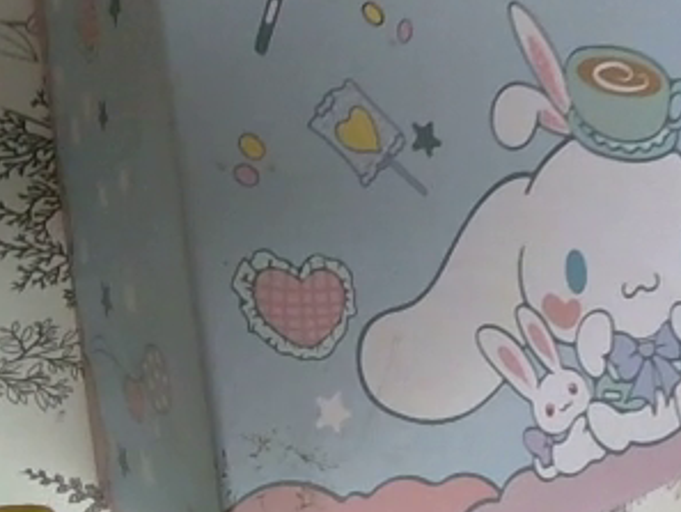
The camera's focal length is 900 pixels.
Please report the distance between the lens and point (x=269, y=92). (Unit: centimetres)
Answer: 13.3 centimetres
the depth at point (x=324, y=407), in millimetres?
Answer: 136 millimetres
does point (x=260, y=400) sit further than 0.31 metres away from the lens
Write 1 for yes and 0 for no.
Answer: 0
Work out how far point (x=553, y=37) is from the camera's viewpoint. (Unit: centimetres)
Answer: 16.1 centimetres
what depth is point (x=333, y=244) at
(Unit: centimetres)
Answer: 13.8 centimetres
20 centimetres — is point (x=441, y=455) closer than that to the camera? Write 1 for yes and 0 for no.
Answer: 1
